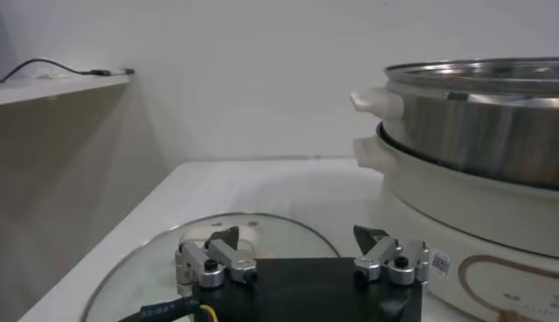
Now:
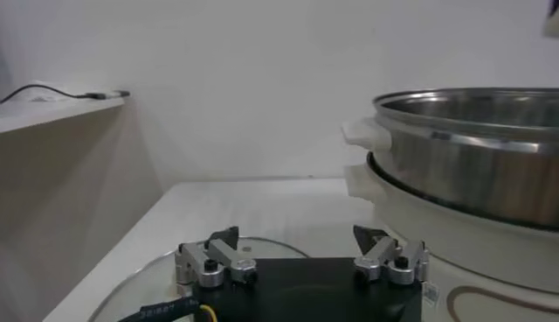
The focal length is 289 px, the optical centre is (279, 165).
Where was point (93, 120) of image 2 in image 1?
[98, 98]
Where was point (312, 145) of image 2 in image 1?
[319, 125]
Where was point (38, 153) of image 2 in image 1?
[45, 132]
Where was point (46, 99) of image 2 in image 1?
[51, 76]
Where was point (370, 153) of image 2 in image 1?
[381, 125]
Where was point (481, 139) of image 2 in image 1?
[502, 97]
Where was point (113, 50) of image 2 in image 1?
[117, 26]
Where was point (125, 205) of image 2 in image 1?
[131, 185]
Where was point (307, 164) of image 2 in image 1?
[314, 145]
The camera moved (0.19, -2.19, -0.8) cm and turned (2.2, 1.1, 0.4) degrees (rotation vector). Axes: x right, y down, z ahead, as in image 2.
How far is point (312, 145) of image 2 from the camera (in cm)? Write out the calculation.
Match in image 1: (319, 125)
Lens distortion: small
Corrected for the turn = (319, 125) rotated by (-2.2, -1.1, -0.4) degrees = (313, 136)
Disparity in y = 136 - 145 = -9 px, too small to triangulate
Estimated depth: about 69.2 cm
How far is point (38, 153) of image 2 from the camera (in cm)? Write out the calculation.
Match in image 1: (45, 132)
Lens distortion: small
Corrected for the turn = (45, 132) rotated by (-2.2, -1.1, -0.4) degrees = (36, 144)
Disparity in y = 144 - 153 = -9 px, too small to triangulate
Estimated depth: about 74.2 cm
